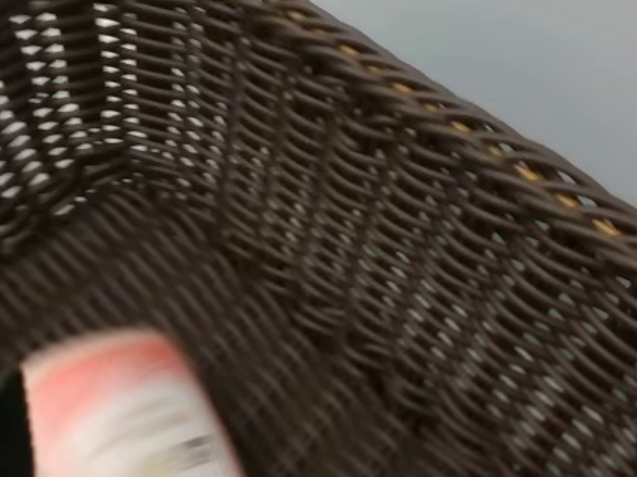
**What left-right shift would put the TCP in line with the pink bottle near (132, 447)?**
5.7 centimetres to the left

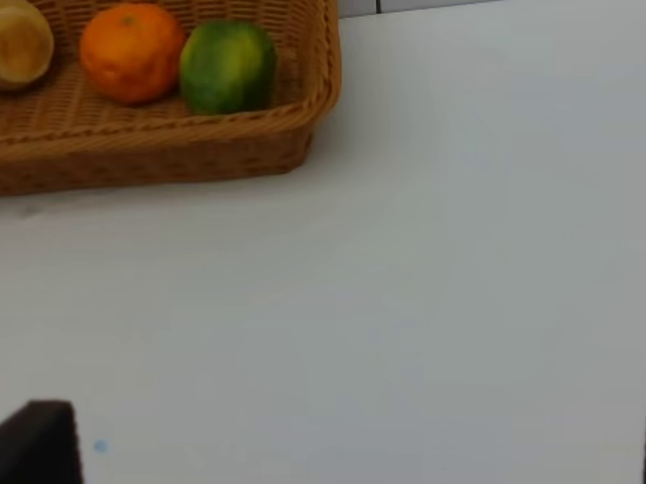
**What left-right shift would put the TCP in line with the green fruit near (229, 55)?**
7.1 centimetres to the left

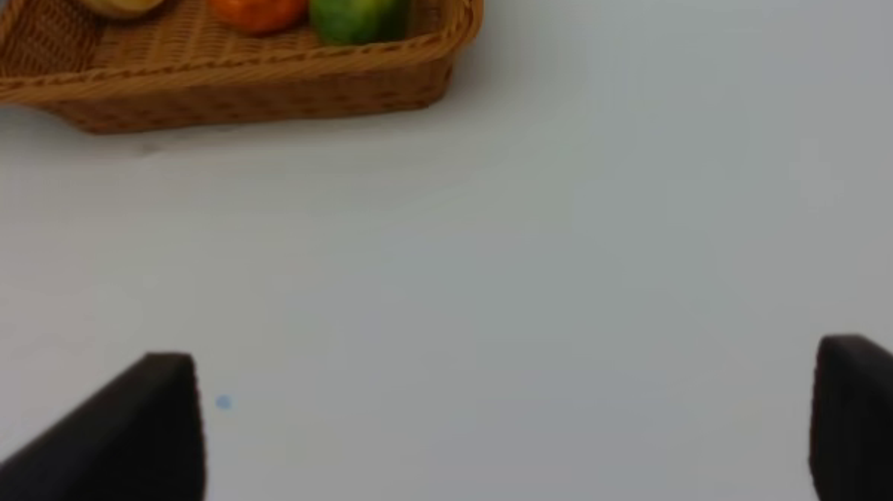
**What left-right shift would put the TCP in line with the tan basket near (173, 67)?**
17.2 centimetres to the left

